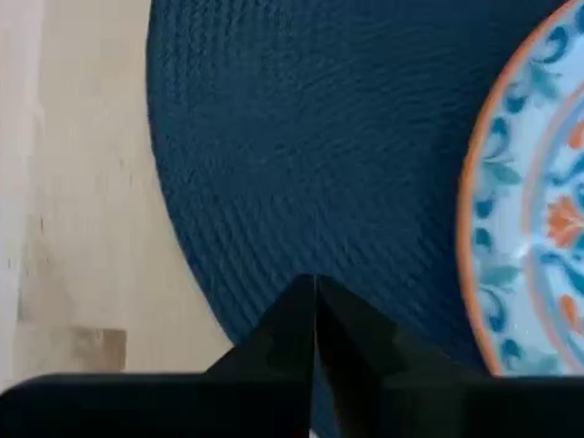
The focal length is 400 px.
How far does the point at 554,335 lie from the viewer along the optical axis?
5.56 inches

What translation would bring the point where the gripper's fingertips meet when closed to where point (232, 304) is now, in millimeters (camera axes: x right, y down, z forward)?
(-30, 13, 44)

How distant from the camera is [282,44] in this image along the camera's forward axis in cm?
16.3

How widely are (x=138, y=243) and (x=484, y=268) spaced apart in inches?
5.16

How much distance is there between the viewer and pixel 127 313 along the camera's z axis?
0.511 feet

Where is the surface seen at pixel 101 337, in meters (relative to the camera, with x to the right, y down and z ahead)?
(-0.077, 0.048, 0.155)

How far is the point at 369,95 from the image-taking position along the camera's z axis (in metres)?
0.161

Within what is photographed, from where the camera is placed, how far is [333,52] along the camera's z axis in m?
0.162

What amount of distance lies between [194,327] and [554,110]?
158 millimetres

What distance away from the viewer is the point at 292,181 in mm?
158

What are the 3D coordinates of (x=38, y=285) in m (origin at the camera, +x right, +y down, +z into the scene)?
(-0.105, 0.027, 0.157)

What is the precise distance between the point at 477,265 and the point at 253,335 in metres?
0.097

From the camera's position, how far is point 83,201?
0.525 ft

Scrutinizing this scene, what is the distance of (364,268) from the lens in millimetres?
154

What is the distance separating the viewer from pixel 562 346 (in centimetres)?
14.1

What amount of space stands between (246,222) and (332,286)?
0.067 m

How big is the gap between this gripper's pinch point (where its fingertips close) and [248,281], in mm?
51

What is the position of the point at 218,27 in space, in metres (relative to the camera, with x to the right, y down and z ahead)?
(-0.031, -0.080, 0.164)

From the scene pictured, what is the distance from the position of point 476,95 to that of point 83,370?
0.634 ft

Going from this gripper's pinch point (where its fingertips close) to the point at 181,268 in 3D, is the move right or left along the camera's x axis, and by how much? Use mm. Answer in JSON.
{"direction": "left", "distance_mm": 51}

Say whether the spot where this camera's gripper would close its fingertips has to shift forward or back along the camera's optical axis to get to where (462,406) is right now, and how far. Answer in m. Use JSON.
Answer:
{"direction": "back", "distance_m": 0.072}

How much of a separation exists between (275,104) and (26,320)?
0.135 meters
